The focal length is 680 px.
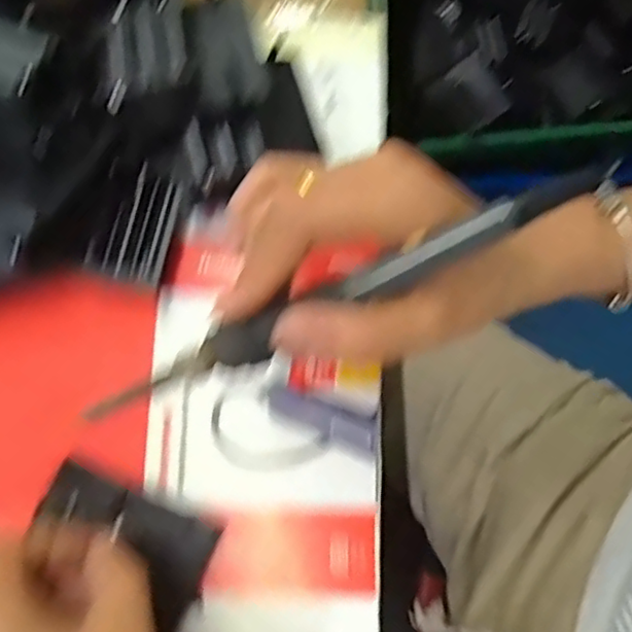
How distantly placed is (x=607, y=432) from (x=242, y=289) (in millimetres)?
332

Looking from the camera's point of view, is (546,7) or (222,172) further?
(546,7)

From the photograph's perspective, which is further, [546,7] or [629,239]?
[546,7]

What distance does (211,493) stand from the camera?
0.309 meters

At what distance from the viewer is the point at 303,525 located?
0.307 m

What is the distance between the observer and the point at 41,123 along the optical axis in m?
0.295

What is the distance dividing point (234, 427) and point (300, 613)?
8.7 cm

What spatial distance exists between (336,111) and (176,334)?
142mm

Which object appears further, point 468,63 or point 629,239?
point 468,63

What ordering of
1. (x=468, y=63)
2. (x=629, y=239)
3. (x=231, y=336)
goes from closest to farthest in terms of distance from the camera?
(x=231, y=336) < (x=629, y=239) < (x=468, y=63)

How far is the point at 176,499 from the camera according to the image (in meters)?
0.307

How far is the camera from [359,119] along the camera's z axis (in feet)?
1.155

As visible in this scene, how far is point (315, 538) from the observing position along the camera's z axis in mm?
305

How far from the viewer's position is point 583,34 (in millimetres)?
865

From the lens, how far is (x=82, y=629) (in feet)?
0.727

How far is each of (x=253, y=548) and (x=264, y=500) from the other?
0.069ft

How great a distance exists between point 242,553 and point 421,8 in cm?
75.4

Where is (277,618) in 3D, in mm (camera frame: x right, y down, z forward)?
(-17, 132, 295)

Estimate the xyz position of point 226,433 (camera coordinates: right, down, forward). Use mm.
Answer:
(-42, 55, 317)

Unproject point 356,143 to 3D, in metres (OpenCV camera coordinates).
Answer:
(0.021, -0.089, 0.350)

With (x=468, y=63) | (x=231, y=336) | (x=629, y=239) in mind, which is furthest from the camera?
(x=468, y=63)

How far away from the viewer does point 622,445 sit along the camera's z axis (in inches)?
17.95

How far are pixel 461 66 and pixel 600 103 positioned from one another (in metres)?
0.186
